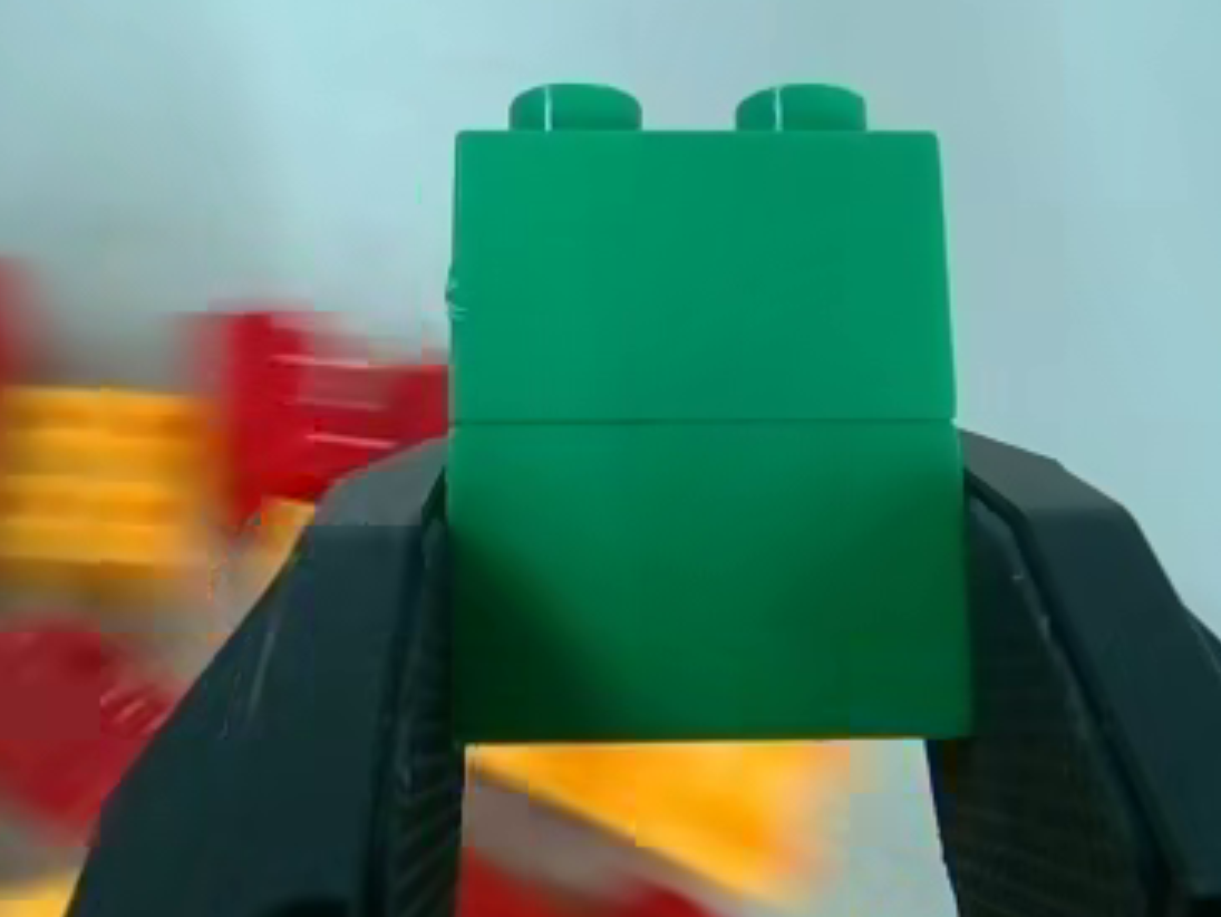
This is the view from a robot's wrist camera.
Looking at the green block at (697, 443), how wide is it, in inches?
That'd be about 0.7 inches.

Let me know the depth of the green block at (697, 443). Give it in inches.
Somewhere near 3.3 inches.

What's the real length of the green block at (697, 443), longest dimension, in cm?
3.1 centimeters, roughly.

